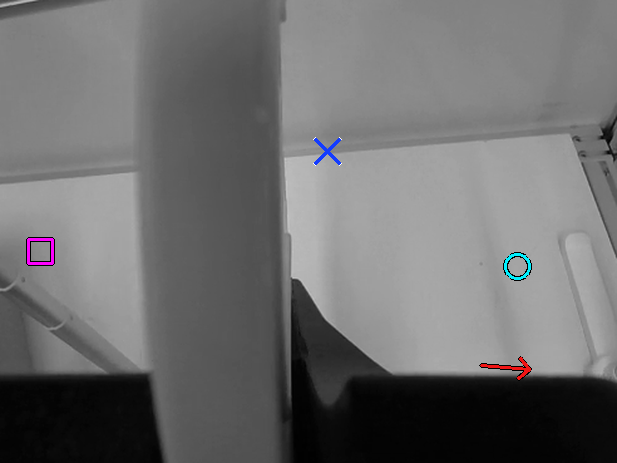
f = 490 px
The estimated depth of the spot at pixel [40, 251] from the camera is 30 inches.
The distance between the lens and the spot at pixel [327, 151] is 31 inches.
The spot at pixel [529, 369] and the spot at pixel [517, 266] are 5 inches apart.
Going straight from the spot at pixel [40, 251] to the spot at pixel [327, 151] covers 19 inches.
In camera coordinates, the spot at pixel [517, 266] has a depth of 25 inches.
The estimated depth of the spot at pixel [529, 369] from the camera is 22 inches.
